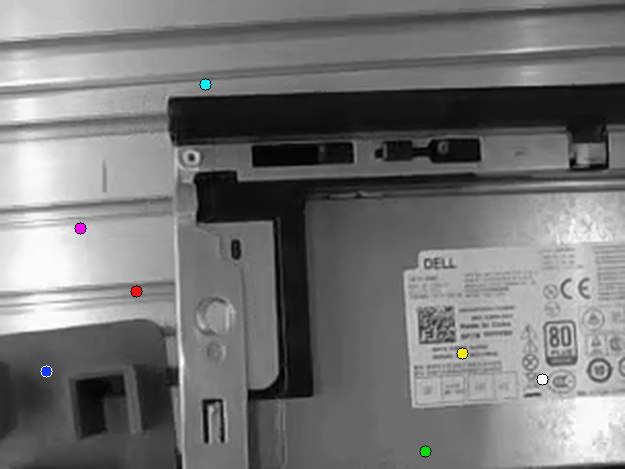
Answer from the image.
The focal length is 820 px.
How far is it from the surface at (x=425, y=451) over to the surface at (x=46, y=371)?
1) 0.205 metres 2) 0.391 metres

1)

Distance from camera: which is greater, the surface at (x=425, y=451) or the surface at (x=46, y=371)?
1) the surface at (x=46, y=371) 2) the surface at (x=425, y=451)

1)

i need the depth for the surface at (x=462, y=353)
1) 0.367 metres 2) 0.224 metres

2)

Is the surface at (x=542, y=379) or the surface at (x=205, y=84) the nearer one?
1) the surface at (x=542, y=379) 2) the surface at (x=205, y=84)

1)

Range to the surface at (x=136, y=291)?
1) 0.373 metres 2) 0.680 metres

1)

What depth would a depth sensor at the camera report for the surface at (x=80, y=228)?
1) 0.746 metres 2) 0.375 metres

2)

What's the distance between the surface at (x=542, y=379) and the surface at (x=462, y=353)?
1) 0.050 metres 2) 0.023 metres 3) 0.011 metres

2)

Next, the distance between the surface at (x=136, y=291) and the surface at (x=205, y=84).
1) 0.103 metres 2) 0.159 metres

1)

